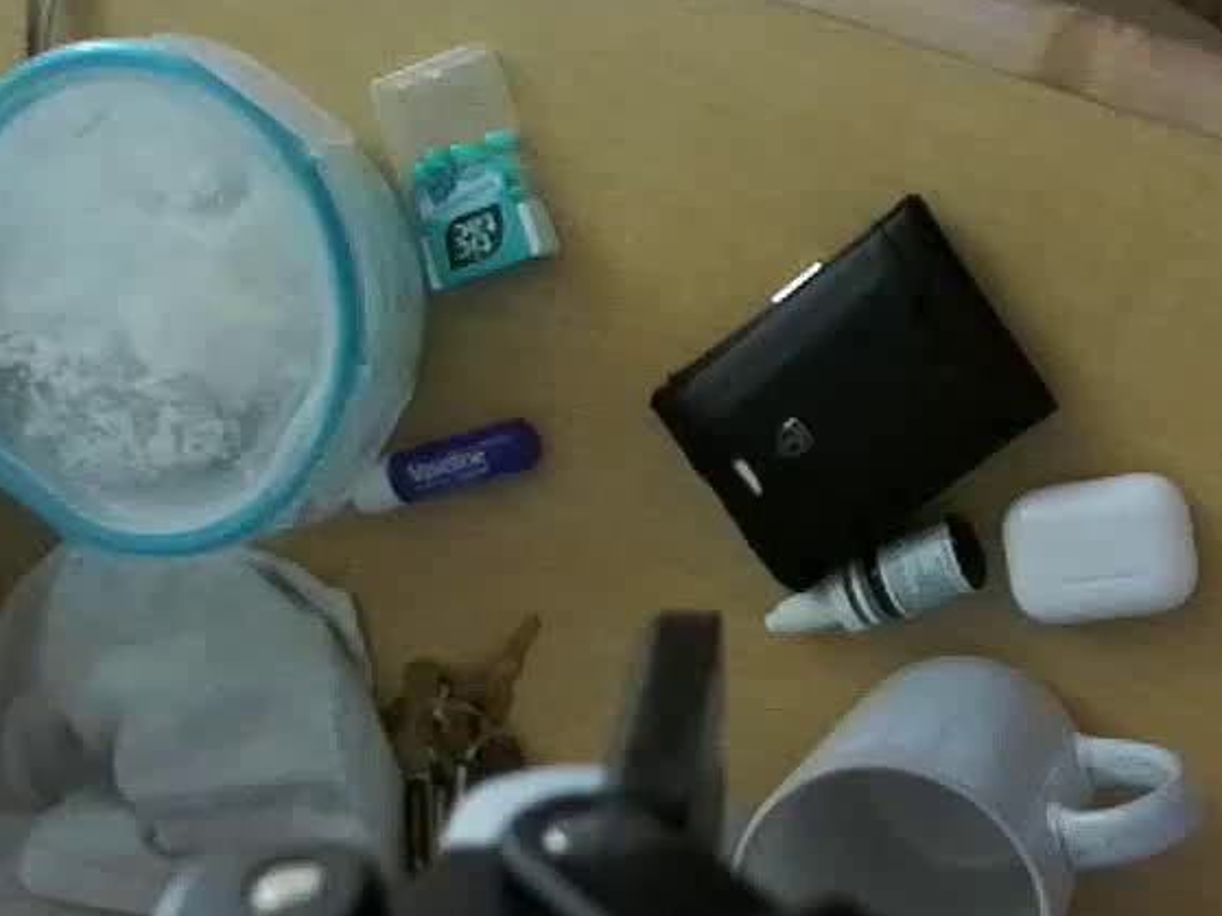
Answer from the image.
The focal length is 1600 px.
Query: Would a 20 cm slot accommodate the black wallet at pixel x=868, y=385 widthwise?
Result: Yes.
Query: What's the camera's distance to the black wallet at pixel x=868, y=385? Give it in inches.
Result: ~19.9 in.
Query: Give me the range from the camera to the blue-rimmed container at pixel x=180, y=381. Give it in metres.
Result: ~0.511 m.
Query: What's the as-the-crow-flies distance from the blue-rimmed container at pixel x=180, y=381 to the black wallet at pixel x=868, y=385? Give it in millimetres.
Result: ~219 mm.
